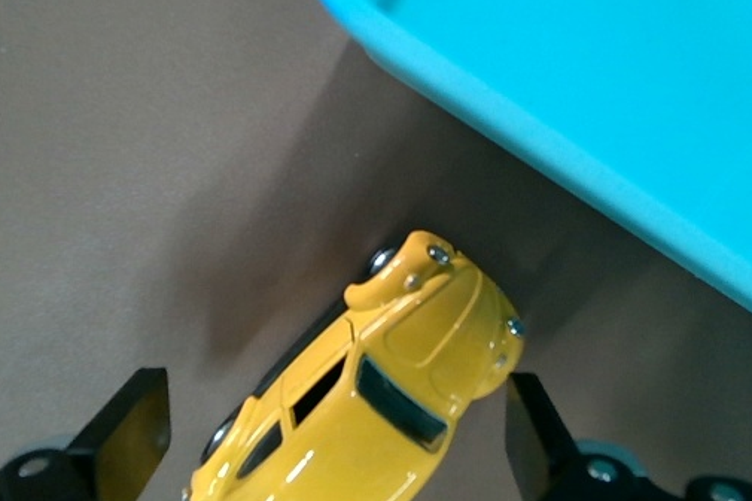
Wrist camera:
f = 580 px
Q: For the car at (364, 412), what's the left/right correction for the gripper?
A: 0.7cm right, roughly.
